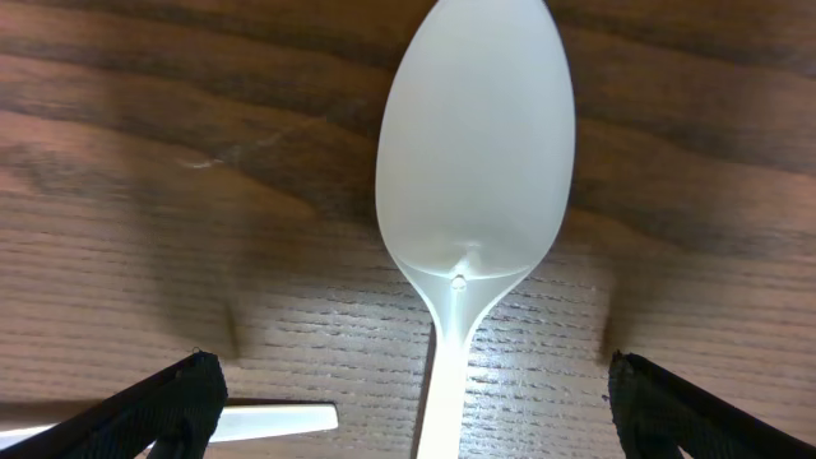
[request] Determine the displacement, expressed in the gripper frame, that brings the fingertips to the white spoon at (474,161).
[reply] 13 mm right, 49 mm up, 8 mm forward
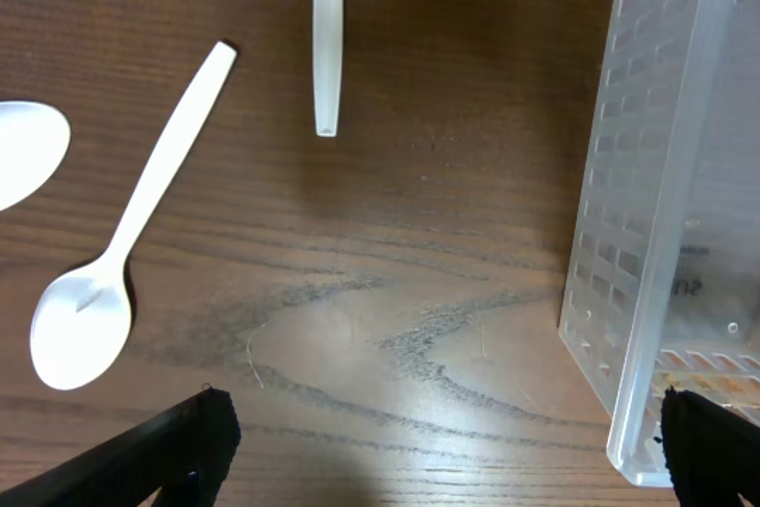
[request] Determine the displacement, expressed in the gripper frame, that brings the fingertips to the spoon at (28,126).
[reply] 163 mm left, 39 mm up, 110 mm forward
